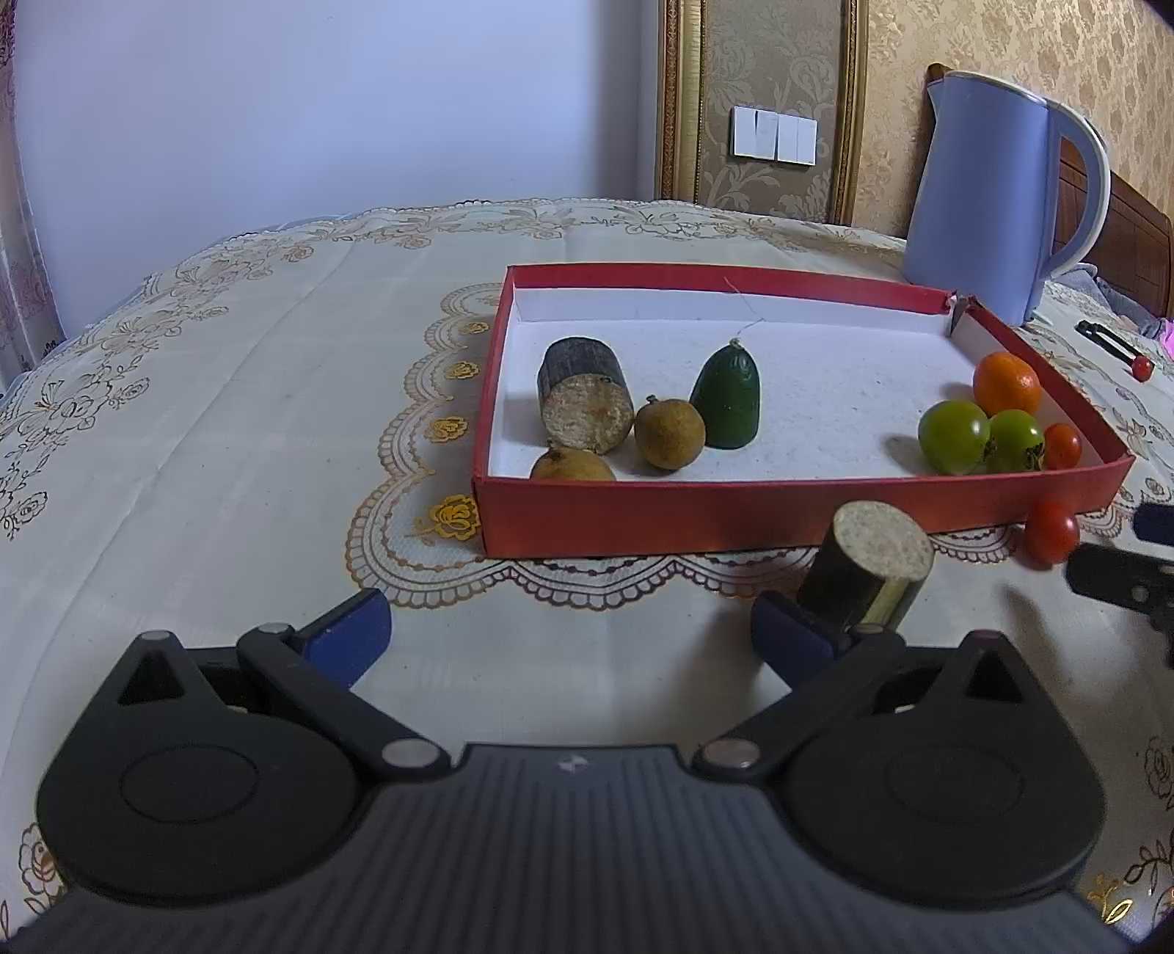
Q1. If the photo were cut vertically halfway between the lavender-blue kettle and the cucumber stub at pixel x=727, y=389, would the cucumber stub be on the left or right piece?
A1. Left

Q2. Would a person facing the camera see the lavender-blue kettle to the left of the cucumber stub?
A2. Yes

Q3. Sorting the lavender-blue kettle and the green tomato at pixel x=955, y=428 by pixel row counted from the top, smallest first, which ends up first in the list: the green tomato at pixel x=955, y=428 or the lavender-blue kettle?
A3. The lavender-blue kettle

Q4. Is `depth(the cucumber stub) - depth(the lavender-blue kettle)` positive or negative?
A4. Negative

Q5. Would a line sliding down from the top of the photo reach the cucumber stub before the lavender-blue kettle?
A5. No

